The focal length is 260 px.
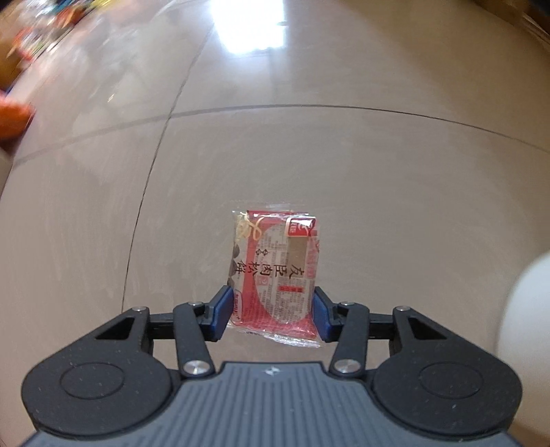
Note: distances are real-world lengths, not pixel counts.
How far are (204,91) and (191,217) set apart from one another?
0.661 ft

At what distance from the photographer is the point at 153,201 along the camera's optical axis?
0.943 ft

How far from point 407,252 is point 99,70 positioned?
26.79 inches

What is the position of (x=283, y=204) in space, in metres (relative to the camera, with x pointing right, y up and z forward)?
(0.011, 0.028, 0.273)

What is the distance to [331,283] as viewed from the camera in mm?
243

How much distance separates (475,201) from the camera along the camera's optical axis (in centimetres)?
25.5

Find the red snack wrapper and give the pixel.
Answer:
[275, 275]

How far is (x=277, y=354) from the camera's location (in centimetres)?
23.1

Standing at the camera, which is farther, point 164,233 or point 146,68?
point 146,68

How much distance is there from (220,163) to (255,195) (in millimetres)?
61

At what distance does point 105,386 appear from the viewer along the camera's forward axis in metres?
0.045

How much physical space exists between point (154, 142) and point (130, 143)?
4.6 cm

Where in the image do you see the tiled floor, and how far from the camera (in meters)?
[377,165], 0.278 meters

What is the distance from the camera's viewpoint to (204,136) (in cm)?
30.9

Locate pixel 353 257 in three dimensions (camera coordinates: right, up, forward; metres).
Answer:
(0.080, -0.025, 0.251)

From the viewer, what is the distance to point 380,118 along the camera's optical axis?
0.979 ft

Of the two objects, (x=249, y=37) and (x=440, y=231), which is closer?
(x=440, y=231)

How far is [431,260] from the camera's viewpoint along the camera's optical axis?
0.242m

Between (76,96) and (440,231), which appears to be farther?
(76,96)
